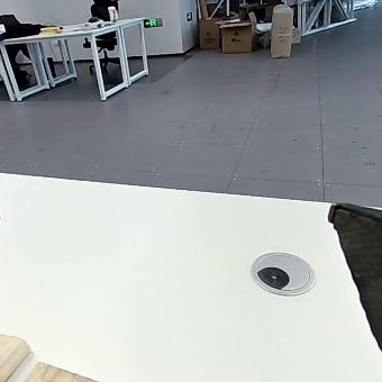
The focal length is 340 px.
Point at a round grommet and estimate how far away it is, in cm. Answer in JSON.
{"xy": [282, 274], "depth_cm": 33.2}
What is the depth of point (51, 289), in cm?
36.2
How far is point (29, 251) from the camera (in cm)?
42.2
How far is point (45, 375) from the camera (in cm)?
26.1
